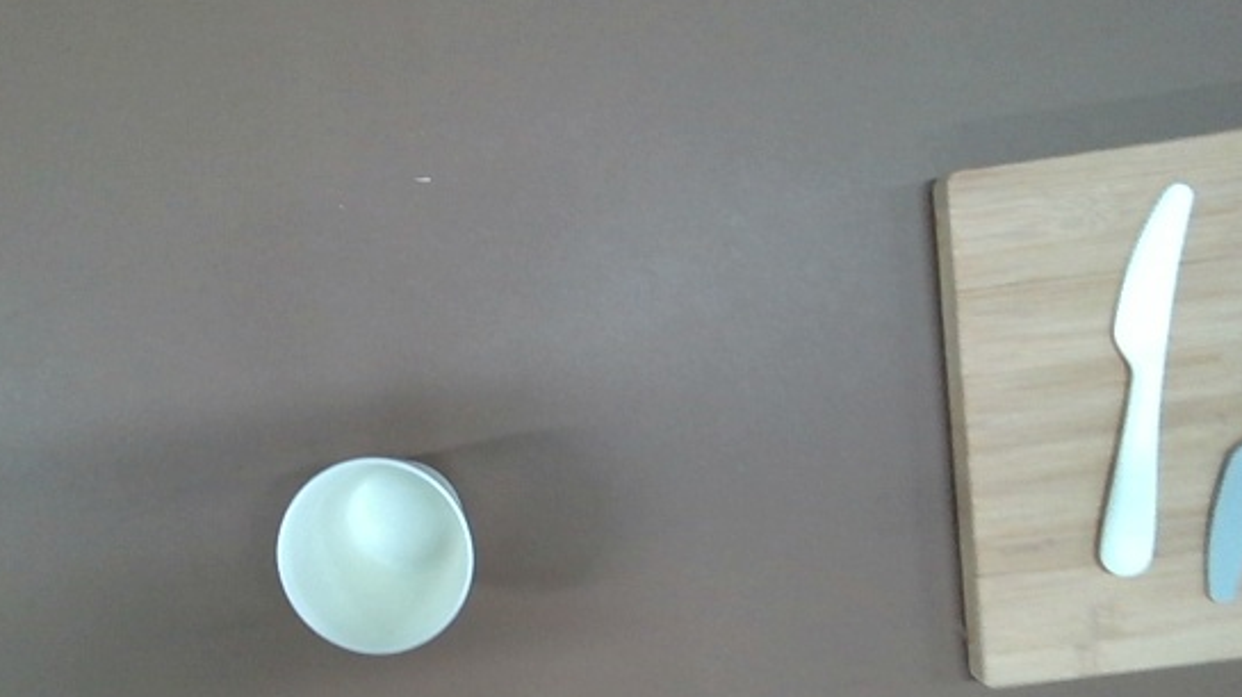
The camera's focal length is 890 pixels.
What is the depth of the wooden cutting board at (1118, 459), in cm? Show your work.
Actual size ~ 23.5 cm
Edge pixels: (1096, 154), (1133, 667)
Apparent size = sqrt((1133 - 1096)**2 + (667 - 154)**2) = 514 px
Distance from the camera = focal length * actual size / apparent size = 890 * 23.5 / 514 = 40.7 cm
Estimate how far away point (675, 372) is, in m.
0.410
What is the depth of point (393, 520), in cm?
41.9
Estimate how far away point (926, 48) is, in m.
0.390
